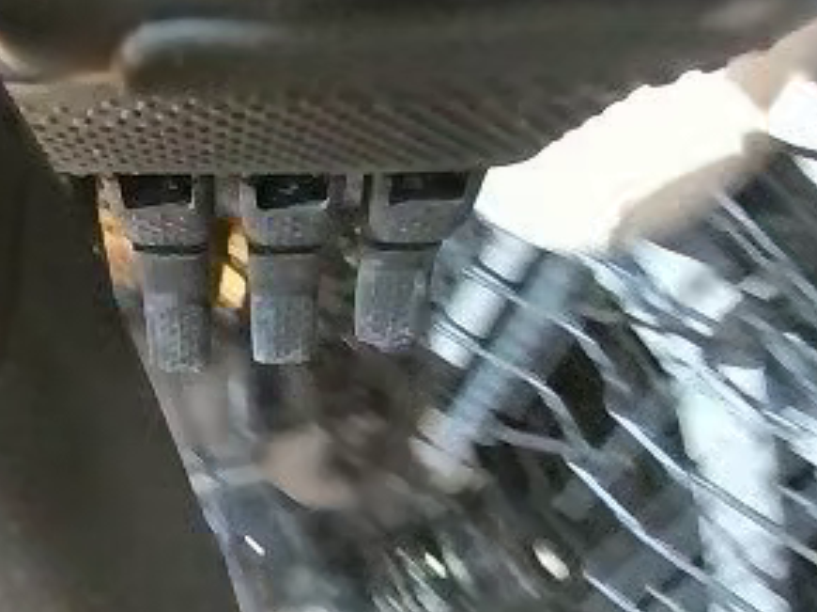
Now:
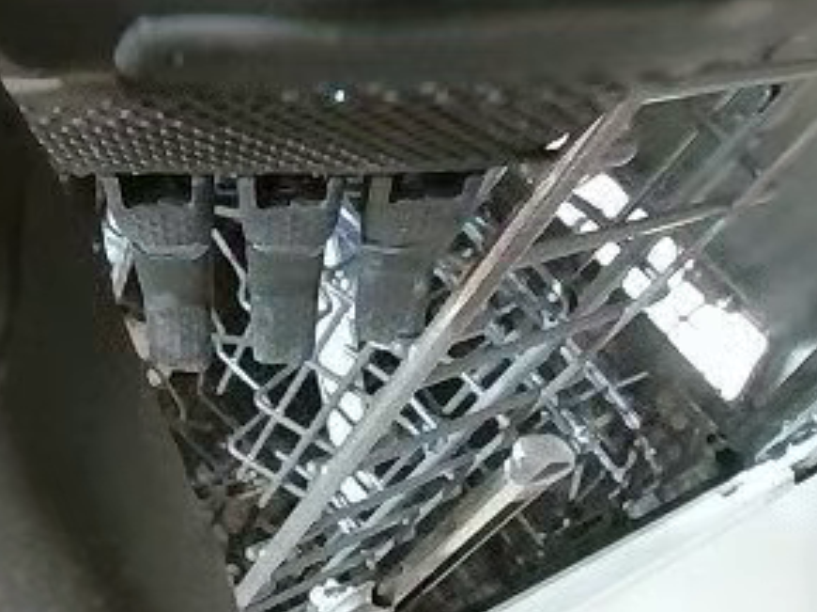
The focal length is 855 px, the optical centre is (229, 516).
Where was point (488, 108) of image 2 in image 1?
on the gripper
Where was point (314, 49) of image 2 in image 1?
on the gripper
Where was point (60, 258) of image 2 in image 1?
on the gripper
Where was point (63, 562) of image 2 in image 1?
on the gripper
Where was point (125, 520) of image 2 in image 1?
on the gripper
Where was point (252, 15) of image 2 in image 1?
on the gripper
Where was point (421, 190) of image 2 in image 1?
on the gripper
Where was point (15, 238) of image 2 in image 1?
on the gripper
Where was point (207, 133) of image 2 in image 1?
on the gripper
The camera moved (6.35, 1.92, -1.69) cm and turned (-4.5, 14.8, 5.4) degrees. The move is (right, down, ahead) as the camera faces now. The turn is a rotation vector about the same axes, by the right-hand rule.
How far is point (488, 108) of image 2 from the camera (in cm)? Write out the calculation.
Same point in image 1: it moves with the camera, so can't triangulate
Depth ≈ 7.6 cm
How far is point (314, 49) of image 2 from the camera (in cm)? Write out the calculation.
Same point in image 1: it moves with the camera, so can't triangulate
Depth ≈ 6.3 cm
